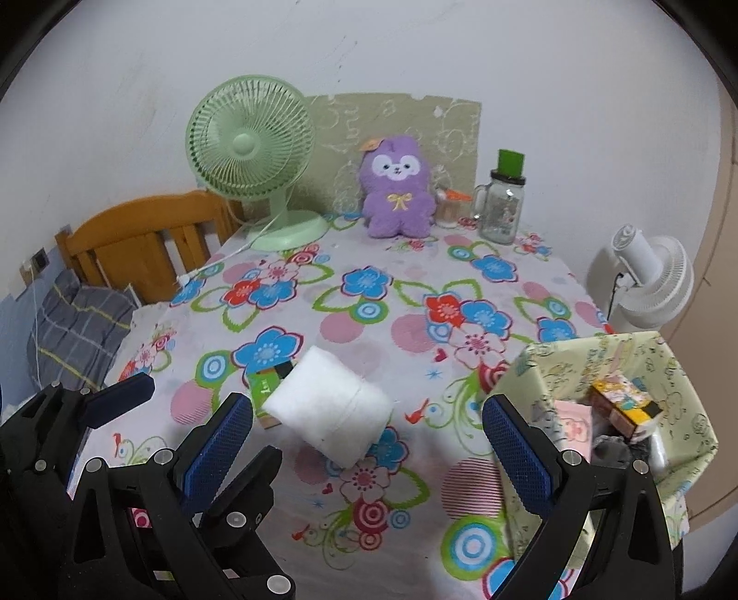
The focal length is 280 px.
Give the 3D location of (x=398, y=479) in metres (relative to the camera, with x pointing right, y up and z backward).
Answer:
(0.026, -0.134, -0.205)

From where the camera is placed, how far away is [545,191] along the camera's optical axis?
0.558 metres

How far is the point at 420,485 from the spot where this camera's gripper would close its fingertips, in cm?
13.1

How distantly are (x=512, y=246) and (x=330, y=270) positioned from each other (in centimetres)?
36.8

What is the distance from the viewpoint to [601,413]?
0.602 ft

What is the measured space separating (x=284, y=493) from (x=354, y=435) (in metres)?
0.080

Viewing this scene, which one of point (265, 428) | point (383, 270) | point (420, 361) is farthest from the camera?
point (383, 270)

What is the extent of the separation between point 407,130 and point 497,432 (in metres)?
0.610

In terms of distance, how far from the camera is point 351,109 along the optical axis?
0.487m

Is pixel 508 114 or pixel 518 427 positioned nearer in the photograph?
pixel 518 427

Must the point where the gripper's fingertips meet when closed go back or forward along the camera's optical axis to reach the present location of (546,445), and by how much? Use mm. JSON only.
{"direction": "back", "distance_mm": 58}

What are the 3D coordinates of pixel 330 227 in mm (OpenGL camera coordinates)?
(-78, 189, -581)

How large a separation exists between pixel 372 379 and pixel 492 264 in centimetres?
31.3

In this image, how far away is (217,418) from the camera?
8.8 centimetres

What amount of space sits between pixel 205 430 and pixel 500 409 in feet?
0.355

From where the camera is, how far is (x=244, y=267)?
469mm

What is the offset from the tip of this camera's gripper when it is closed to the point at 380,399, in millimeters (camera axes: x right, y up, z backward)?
(10, -32, -98)

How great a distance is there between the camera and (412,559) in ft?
0.497

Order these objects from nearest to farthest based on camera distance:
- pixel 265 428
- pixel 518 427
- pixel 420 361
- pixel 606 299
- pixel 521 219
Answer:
pixel 518 427 < pixel 265 428 < pixel 420 361 < pixel 521 219 < pixel 606 299

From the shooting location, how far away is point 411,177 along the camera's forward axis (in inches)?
19.23

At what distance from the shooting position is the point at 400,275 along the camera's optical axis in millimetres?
431

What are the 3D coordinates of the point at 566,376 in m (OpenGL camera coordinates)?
(0.171, -0.052, -0.195)

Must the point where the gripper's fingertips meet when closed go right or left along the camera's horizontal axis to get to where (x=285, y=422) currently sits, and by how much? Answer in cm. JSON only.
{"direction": "left", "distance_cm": 6.6}

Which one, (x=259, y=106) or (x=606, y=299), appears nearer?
(x=259, y=106)

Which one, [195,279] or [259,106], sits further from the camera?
[195,279]

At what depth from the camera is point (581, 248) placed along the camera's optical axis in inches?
25.15

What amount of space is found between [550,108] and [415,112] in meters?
0.333
